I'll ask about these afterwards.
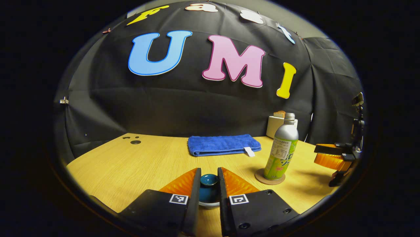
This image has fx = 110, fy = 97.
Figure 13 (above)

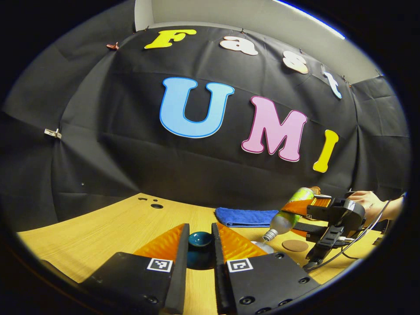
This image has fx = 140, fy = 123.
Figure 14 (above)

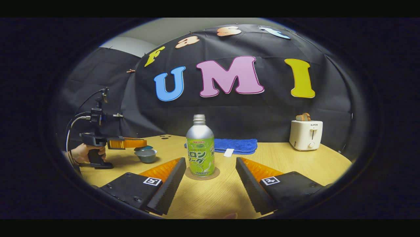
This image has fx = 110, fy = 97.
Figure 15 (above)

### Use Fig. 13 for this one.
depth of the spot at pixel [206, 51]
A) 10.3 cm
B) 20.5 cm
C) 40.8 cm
C)

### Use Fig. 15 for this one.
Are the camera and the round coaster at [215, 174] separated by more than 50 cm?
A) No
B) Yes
A)

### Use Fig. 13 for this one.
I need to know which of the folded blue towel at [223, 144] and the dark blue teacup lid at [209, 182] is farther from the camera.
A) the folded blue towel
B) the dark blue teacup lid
A)

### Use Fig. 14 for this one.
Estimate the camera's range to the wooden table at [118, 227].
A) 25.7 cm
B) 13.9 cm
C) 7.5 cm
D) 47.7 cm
A)

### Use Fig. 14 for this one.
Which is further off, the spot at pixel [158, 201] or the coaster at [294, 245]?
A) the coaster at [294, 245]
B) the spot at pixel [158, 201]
B)

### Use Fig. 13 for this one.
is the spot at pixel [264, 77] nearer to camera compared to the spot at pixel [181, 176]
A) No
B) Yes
A)

